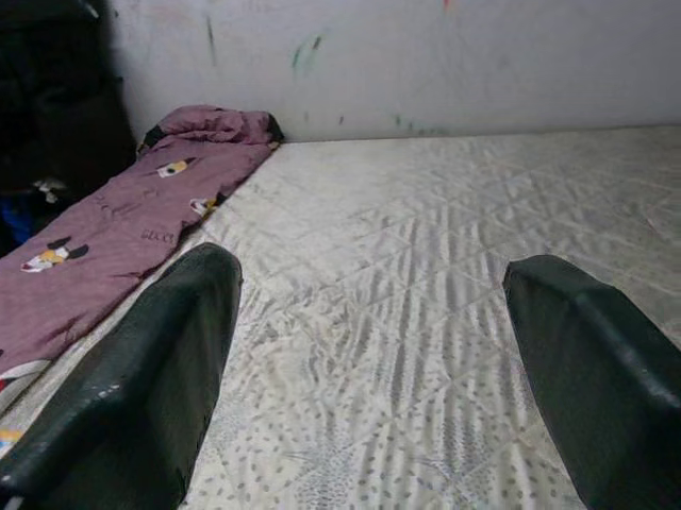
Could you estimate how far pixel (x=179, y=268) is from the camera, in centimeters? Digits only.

8.3

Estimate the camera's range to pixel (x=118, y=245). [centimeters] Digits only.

90.2

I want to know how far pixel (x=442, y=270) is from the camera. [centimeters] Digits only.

72.9

